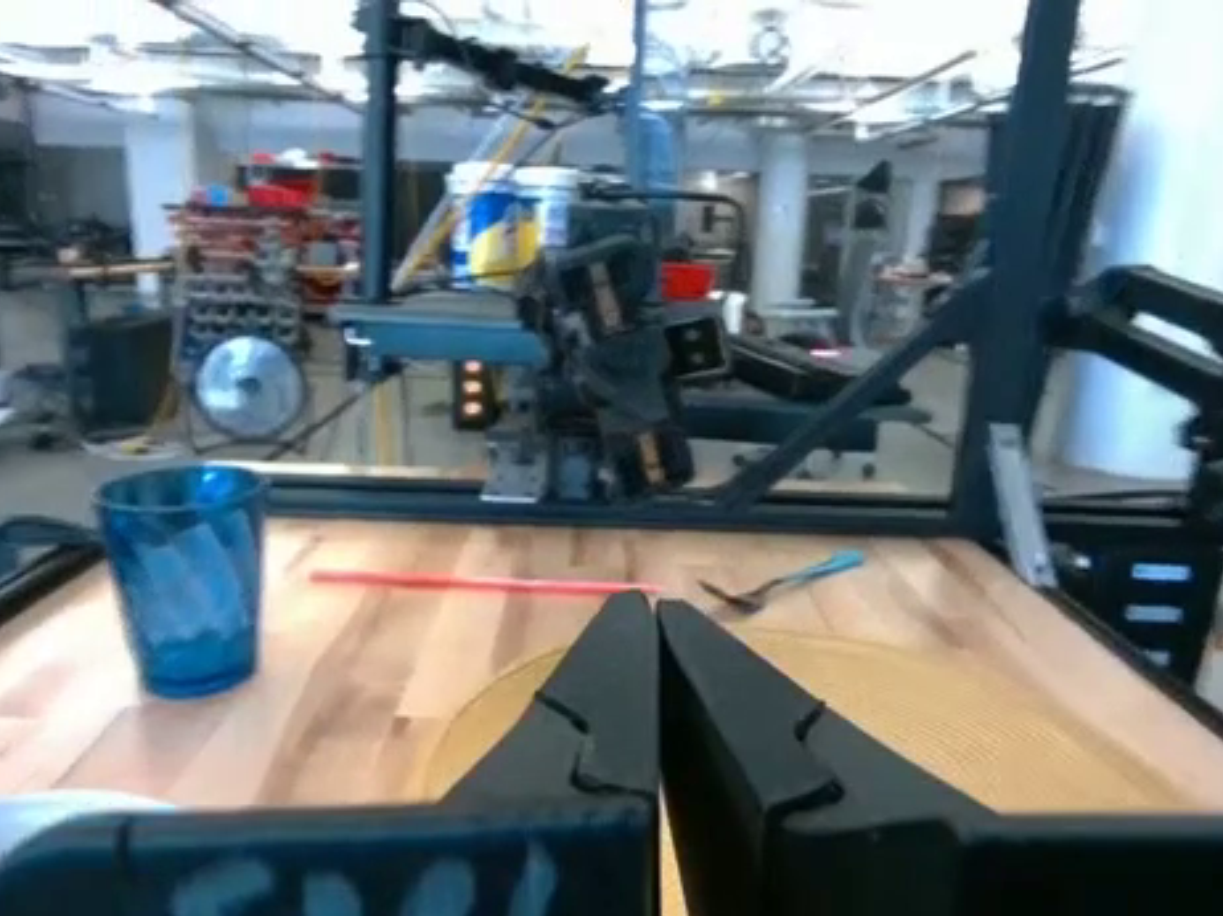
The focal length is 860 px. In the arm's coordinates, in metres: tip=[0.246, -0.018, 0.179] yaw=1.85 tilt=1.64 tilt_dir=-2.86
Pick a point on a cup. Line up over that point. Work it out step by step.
Cup: pixel (191, 618)
Where the gripper would land: below the picture
Offset right in the picture ≈ -0.190 m
Offset up in the picture ≈ 0.268 m
Picture right, in the arm's axes = (cos(yaw), sin(yaw)) = (cos(1.85), sin(1.85)) = (-0.276, 0.961)
Picture up, in the arm's axes = (-sin(yaw), cos(yaw)) = (-0.961, -0.276)
Move = offset right × picture right + offset up × picture up = -0.190 × (-0.276, 0.961) + 0.268 × (-0.961, -0.276) = (-0.205, -0.257) m
Target = tip + move = (0.246, -0.018) + (-0.205, -0.257) = (0.041, -0.275) m
Length of the move = √((-0.205)² + (-0.257)²) = 0.329 m
Lined up to begin with (within 0.02 m)? 0.329 ≥ 0.02, so no
